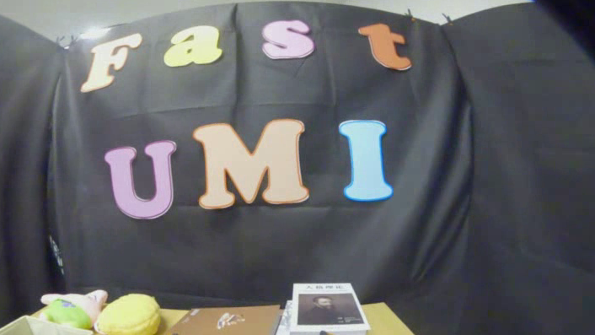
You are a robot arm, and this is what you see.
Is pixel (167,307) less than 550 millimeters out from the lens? No
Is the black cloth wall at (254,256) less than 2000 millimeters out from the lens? Yes
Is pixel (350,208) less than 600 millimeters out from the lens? No
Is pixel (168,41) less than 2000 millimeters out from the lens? Yes
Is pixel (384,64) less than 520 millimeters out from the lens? No
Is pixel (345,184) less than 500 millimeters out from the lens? No
